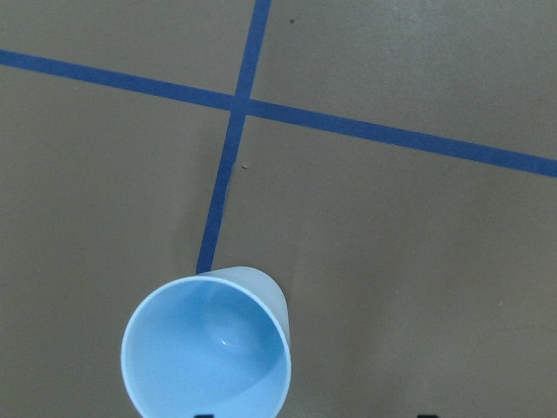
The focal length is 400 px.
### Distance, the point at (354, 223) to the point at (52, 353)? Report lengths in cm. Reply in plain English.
From the point at (354, 223) to the point at (52, 353) it is 22.4 cm.

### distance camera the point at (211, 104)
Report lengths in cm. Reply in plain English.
The camera sees the point at (211, 104) at a depth of 25.6 cm.

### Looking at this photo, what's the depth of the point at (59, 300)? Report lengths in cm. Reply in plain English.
The camera is separated from the point at (59, 300) by 27.3 cm.

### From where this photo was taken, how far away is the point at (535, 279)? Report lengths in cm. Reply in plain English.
The point at (535, 279) has a depth from the camera of 23.7 cm.

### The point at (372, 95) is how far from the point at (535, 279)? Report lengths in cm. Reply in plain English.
The actual distance between the point at (535, 279) and the point at (372, 95) is close to 14.7 cm.

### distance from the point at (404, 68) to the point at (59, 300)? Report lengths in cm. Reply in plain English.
The distance from the point at (404, 68) to the point at (59, 300) is 27.1 cm.

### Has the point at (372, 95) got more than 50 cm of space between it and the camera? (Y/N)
N

